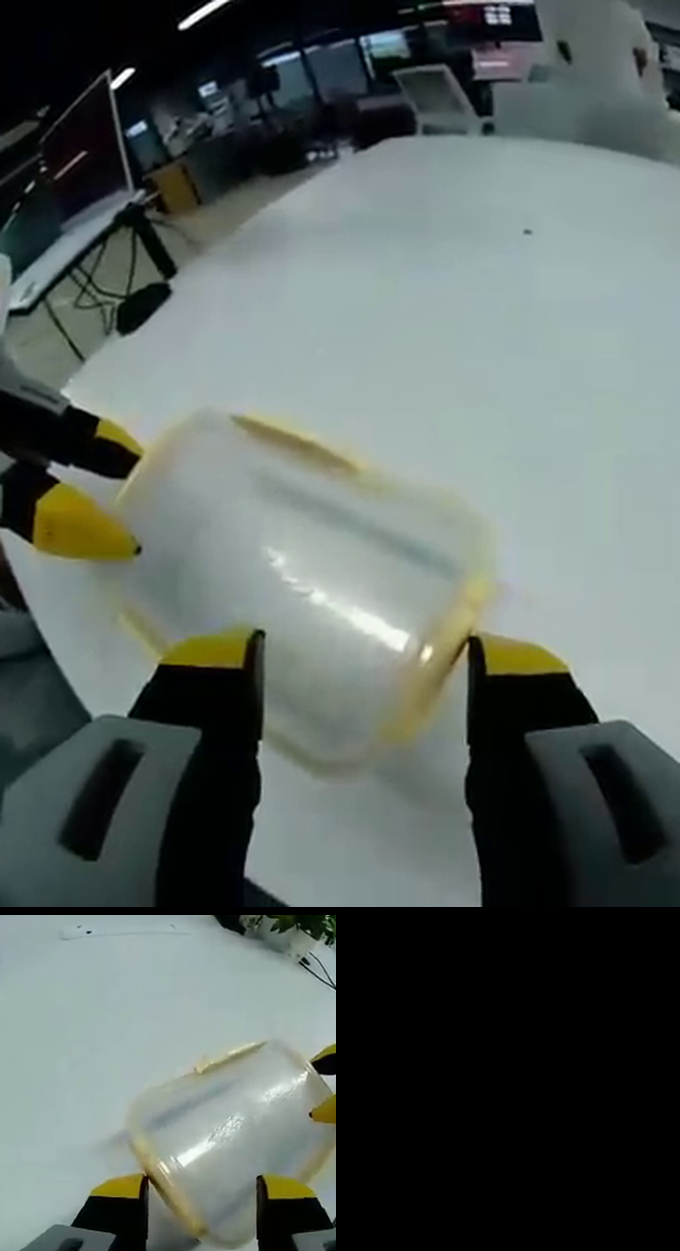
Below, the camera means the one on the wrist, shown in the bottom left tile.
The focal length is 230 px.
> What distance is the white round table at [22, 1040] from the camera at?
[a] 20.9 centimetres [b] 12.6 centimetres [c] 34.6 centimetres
[a] 20.9 centimetres
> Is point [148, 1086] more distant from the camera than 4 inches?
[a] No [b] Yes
[b] Yes
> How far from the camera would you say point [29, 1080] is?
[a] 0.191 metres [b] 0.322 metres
[a] 0.191 metres
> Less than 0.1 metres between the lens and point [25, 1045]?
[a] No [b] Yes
[a] No
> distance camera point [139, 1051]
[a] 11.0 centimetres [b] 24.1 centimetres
[b] 24.1 centimetres
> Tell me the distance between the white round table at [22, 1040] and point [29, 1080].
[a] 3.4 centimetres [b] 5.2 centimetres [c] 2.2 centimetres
[b] 5.2 centimetres
